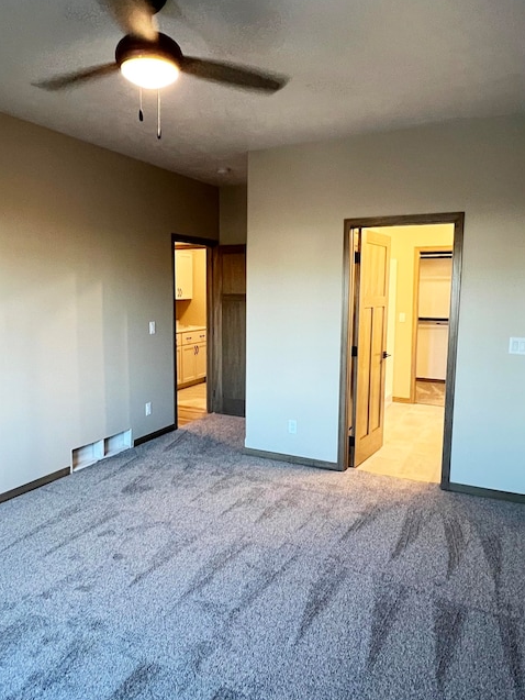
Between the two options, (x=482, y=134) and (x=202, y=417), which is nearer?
(x=482, y=134)

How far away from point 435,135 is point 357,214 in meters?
0.79

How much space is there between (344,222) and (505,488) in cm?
239

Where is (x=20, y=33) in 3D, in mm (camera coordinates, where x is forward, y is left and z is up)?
(2323, 1162, 1517)

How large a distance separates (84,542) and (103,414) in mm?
1603

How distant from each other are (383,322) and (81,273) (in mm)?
2901

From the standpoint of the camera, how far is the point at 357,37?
2404 mm

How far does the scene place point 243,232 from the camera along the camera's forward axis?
619 cm

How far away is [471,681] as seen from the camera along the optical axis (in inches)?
82.1

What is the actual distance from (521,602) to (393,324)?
4.91 metres

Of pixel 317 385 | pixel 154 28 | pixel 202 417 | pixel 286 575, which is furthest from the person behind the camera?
pixel 202 417

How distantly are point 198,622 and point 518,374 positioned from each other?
277 cm

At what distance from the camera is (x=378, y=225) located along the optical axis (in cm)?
405

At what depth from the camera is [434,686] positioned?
2.05 metres

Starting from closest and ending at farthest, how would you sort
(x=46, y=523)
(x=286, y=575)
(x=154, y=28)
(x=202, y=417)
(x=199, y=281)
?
(x=154, y=28) → (x=286, y=575) → (x=46, y=523) → (x=202, y=417) → (x=199, y=281)

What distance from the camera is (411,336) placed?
7.24 m

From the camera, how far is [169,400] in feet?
18.1

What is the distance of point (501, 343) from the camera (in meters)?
3.73

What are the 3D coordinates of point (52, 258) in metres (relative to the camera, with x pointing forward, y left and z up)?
(3.91, 1.68, 0.73)

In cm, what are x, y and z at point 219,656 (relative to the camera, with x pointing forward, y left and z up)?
(218, 19, -132)

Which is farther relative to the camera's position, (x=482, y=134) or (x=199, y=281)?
(x=199, y=281)

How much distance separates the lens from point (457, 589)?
2.71 meters

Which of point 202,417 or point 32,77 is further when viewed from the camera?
point 202,417
